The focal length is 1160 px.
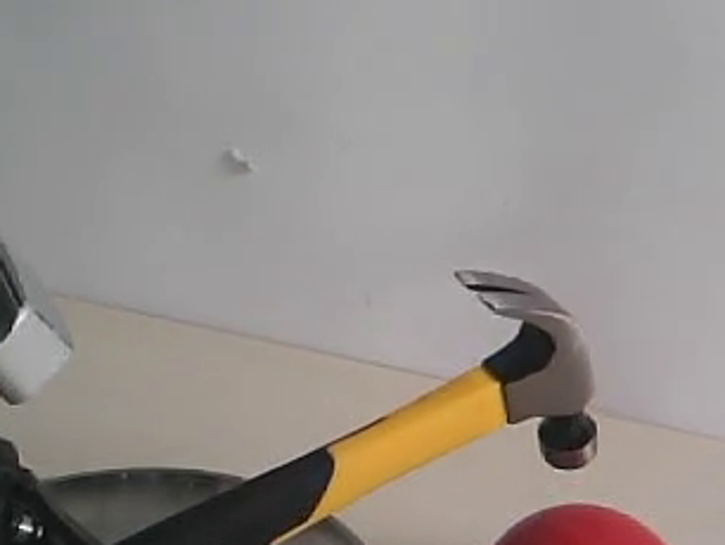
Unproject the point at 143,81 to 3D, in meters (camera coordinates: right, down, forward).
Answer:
(-0.134, -0.117, 0.746)

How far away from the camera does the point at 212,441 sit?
68.1 cm

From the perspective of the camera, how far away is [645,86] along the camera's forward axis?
597 mm

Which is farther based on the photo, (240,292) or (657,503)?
(240,292)

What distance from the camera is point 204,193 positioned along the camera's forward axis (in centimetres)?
76.3

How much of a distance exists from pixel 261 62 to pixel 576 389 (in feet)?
1.143

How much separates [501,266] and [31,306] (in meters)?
0.393

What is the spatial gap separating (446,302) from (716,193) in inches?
7.23

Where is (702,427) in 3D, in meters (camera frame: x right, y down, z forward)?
(0.200, 0.091, 0.670)

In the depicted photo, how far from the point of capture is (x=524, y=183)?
0.653 meters

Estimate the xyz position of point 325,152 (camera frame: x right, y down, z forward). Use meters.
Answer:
(-0.021, -0.071, 0.706)

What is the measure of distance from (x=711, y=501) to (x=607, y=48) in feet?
0.809

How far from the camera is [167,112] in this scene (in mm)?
748

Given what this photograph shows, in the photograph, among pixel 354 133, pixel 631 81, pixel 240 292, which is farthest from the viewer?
pixel 240 292

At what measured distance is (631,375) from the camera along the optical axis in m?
0.676

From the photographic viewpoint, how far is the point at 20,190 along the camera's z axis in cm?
83.7

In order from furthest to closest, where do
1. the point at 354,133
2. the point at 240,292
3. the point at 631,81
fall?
1. the point at 240,292
2. the point at 354,133
3. the point at 631,81

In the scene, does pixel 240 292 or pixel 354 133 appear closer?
pixel 354 133

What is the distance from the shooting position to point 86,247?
0.833 metres

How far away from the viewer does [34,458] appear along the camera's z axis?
67.3cm

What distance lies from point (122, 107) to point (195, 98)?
2.31 inches

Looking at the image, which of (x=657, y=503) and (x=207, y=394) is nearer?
(x=657, y=503)

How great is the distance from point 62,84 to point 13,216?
0.406 ft
